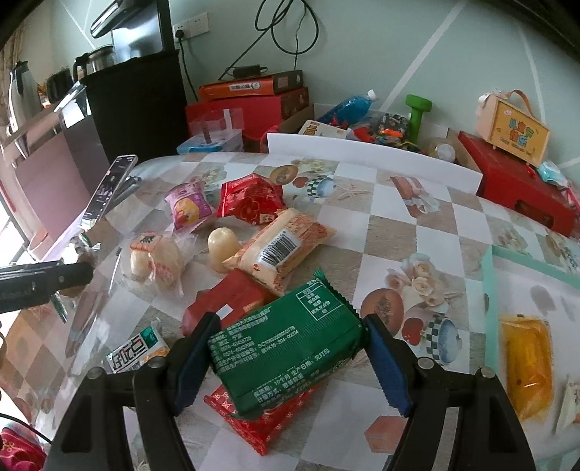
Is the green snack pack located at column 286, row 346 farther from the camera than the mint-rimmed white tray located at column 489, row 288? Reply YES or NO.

NO.

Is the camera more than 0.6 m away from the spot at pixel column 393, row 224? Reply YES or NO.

NO.

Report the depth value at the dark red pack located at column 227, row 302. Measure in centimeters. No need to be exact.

17 cm.

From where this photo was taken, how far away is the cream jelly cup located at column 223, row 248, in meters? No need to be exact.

0.21 m.

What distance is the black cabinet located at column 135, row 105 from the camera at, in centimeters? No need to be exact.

44 cm.

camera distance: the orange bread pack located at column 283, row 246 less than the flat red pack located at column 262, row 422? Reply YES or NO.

NO.

